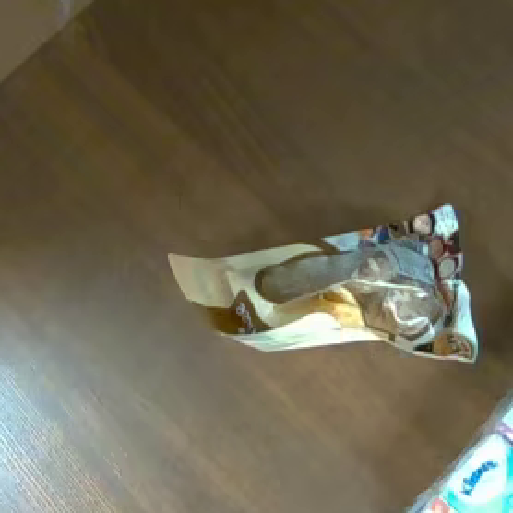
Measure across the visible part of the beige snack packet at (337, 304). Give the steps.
True size ≈ 17.3 cm
Edges: (217, 327), (462, 282)
Apparent size = √((462 - 217)² + (327 - 282)²) = 249 px
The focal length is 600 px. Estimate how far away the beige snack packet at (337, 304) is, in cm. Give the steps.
Distance = focal length · true size / apparent size = 600 · 17.3 / 249 = 41.7 cm
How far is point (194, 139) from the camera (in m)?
0.50
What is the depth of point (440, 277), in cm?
43.2
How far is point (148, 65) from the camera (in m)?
0.52
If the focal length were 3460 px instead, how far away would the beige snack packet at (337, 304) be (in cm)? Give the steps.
Distance = focal length · true size / apparent size = 3460 · 17.3 / 249 = 240.4 cm
